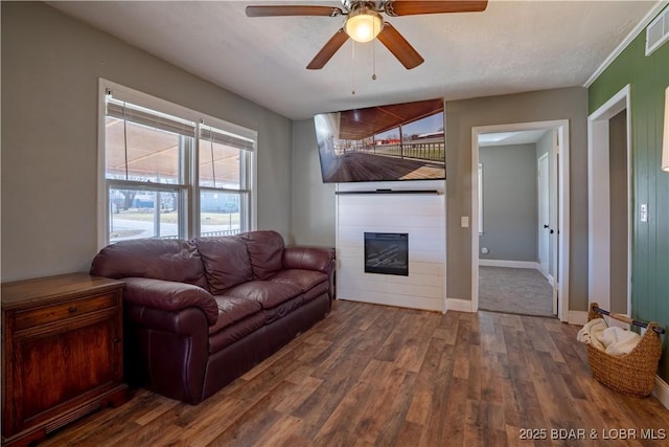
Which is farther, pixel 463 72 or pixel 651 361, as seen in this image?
pixel 463 72

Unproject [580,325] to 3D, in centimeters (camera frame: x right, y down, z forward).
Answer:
(264, 109, 333)

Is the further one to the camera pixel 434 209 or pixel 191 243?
pixel 434 209

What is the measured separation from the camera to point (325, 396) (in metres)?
2.05

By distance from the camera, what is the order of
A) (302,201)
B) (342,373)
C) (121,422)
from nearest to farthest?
(121,422) → (342,373) → (302,201)

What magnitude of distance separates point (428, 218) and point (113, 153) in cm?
327

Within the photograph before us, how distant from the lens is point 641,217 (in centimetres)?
223

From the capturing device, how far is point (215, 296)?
104 inches

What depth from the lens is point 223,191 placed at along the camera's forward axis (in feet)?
11.7

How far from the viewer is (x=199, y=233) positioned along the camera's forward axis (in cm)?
324

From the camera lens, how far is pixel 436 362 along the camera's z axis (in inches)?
98.8

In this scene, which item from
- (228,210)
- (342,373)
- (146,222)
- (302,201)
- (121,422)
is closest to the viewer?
(121,422)

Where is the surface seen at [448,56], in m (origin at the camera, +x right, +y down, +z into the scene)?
(1.00, -1.45, 2.70)

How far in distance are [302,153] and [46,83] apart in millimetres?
3005

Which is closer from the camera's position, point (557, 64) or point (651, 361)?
point (651, 361)

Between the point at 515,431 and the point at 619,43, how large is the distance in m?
2.98

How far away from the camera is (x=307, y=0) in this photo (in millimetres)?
1991

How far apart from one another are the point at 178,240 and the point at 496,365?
2.86m

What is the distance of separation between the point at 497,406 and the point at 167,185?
10.3 ft

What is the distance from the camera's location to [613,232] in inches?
125

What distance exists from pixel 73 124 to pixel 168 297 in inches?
57.7

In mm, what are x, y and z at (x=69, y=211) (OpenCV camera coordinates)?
(-1854, -80, 2168)

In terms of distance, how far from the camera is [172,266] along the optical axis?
8.25ft
